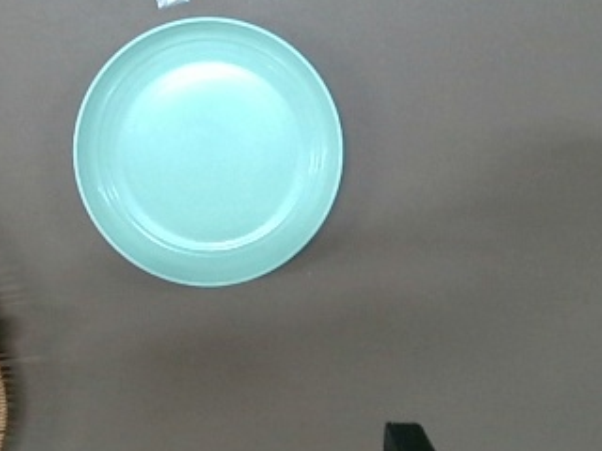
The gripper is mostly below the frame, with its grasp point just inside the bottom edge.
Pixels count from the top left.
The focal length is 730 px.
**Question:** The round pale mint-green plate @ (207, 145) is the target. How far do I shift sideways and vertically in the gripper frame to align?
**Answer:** 0.3 centimetres to the right and 4.1 centimetres up.

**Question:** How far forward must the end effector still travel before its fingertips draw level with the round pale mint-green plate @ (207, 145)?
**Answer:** 38.8 centimetres.

